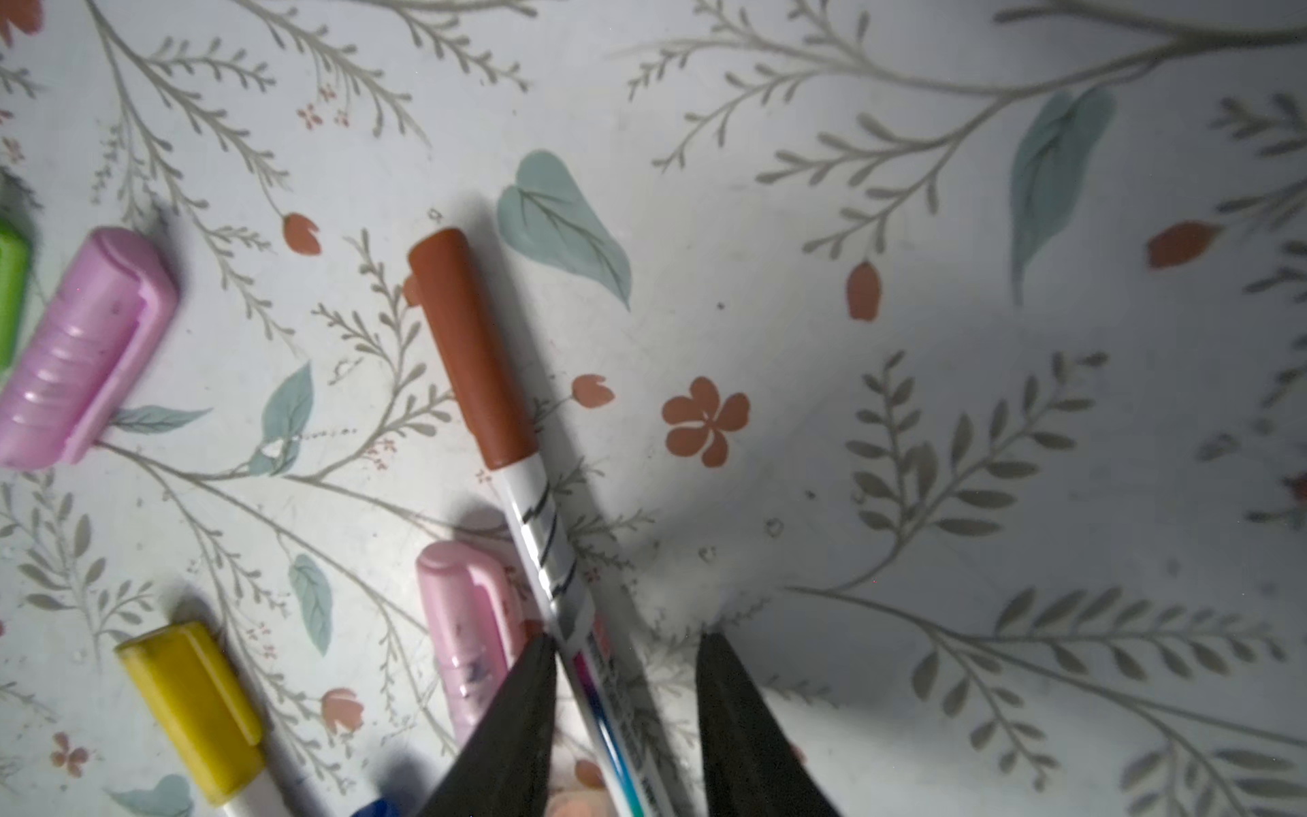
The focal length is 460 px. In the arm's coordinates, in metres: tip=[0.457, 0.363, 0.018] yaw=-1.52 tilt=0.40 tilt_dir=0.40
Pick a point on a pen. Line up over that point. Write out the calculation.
Pen: pixel (549, 553)
Spot straight below the gripper: (627, 646)
Error right in the picture ≈ -0.015 m
Error up in the picture ≈ 0.023 m
Picture right, in the arm's axes = (cos(yaw), sin(yaw)) = (cos(-1.52), sin(-1.52)) = (0.051, -0.999)
Picture up, in the arm's axes = (-sin(yaw), cos(yaw)) = (0.999, 0.051)
Move = error right * picture right + error up * picture up = -0.015 * (0.051, -0.999) + 0.023 * (0.999, 0.051) = (0.022, 0.016) m
Goal = tip + move = (0.457, 0.363) + (0.022, 0.016) = (0.479, 0.379) m
Distance to move = sqrt(0.022^2 + 0.016^2) = 0.027 m
Lined up before the move (within 0.02 m)? 0.027 >= 0.02, so no
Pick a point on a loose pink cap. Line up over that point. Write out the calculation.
Loose pink cap: pixel (86, 345)
Spot straight below the gripper: (627, 646)
Error right in the picture ≈ -0.115 m
Error up in the picture ≈ 0.061 m
Picture right, in the arm's axes = (cos(yaw), sin(yaw)) = (cos(-1.52), sin(-1.52)) = (0.051, -0.999)
Picture up, in the arm's axes = (-sin(yaw), cos(yaw)) = (0.999, 0.051)
Move = error right * picture right + error up * picture up = -0.115 * (0.051, -0.999) + 0.061 * (0.999, 0.051) = (0.055, 0.118) m
Goal = tip + move = (0.457, 0.363) + (0.055, 0.118) = (0.512, 0.481) m
Distance to move = sqrt(0.055^2 + 0.118^2) = 0.130 m
Lined up before the move (within 0.02 m)? 0.130 >= 0.02, so no
